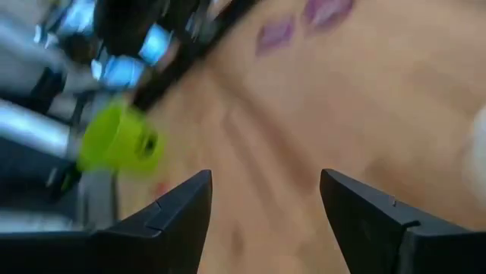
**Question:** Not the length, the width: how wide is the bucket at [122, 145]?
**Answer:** approx. 16.0 cm

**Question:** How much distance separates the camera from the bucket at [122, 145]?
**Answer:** approx. 47.5 cm

